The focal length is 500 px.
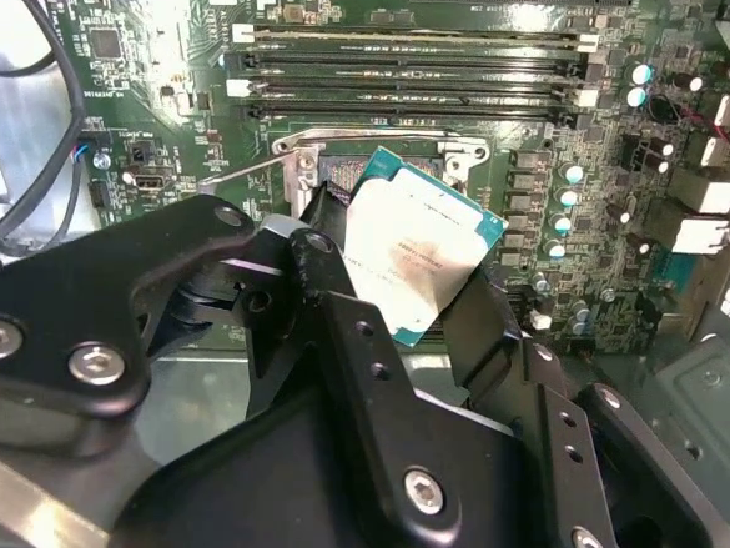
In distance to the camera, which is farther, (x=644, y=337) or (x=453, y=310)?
(x=644, y=337)

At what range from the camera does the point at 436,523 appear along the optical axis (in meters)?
0.061

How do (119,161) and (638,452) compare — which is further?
(119,161)

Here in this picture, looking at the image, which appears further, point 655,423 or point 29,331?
point 655,423

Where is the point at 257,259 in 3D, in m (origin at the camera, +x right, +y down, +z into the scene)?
(-0.024, -0.003, 0.110)

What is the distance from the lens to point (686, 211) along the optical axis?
22.6cm

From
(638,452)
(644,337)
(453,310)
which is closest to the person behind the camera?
(638,452)

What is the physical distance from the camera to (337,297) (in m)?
0.095

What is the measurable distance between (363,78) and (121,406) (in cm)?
19.2

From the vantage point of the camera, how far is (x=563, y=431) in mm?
92

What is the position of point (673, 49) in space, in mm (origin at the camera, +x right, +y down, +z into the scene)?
(136, -99, 215)

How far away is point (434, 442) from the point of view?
0.238 ft

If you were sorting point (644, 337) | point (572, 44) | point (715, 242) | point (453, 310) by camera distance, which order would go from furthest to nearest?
point (644, 337)
point (715, 242)
point (572, 44)
point (453, 310)

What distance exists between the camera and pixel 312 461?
0.230ft

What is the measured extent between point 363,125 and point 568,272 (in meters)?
0.136

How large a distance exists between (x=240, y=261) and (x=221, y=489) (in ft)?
0.179

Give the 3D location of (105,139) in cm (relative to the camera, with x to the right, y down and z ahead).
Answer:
(-12.3, -6.4, 23.5)

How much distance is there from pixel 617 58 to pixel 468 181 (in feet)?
0.273

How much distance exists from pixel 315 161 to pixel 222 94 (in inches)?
2.02

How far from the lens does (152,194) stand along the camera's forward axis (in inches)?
9.77

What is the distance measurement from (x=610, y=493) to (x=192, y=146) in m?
0.218

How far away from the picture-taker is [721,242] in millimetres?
226

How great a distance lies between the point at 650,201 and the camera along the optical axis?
0.247m
